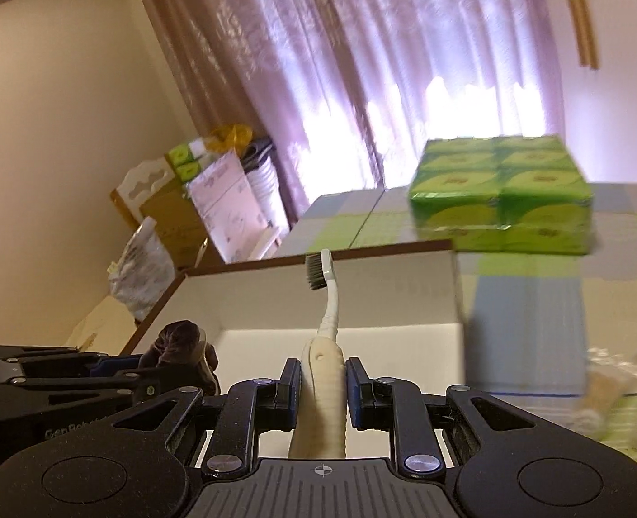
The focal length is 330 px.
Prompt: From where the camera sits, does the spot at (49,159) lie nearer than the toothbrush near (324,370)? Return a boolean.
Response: false

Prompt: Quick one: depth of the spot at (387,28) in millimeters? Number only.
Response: 1115

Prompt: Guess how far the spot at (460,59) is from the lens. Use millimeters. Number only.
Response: 1087

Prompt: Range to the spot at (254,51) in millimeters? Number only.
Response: 1356

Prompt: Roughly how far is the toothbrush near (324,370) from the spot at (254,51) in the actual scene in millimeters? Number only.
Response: 1631

